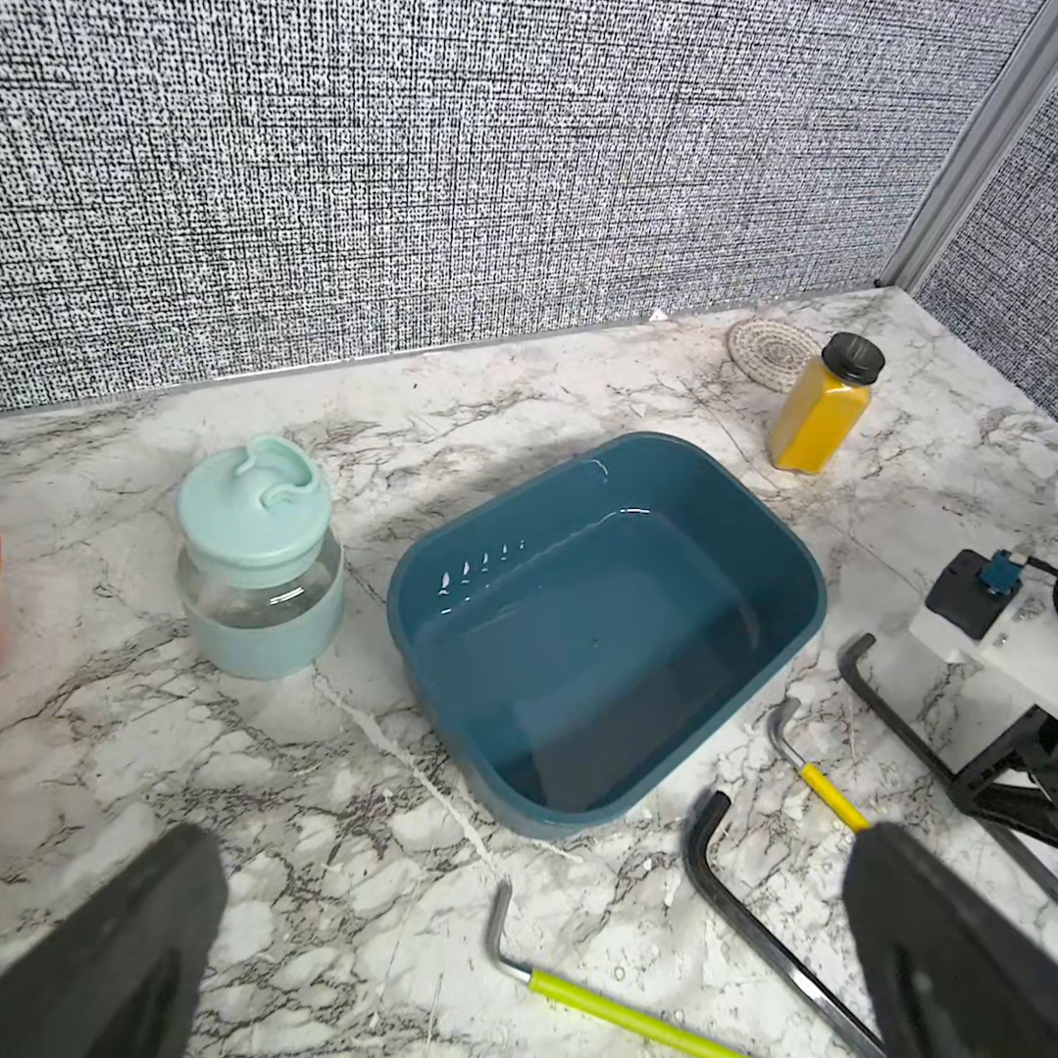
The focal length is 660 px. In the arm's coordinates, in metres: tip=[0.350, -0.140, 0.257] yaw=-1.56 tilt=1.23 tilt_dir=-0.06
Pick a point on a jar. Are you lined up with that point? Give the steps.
Jar: at (262, 557)
Where the gripper would land if lowered vertically: (403, 1035)
Gap right in the image ≈ -0.085 m
Gap up in the image ≈ 0.145 m
Image right, in the arm's axes = (cos(yaw), sin(yaw)) = (cos(-1.56), sin(-1.56)) = (0.011, -1.000)
Image up, in the arm's axes = (-sin(yaw), cos(yaw)) = (1.000, 0.011)
Move = gap right · image right + gap up · image up = -0.085 · (0.011, -1.000) + 0.145 · (1.000, 0.011) = (0.144, 0.087) m
New position = tip + move = (0.350, -0.140) + (0.144, 0.087) = (0.494, -0.053) m
Distance to move = √(0.144² + 0.087²) = 0.168 m
Lined up (within 0.02 m)? 0.168 ≥ 0.02, so no
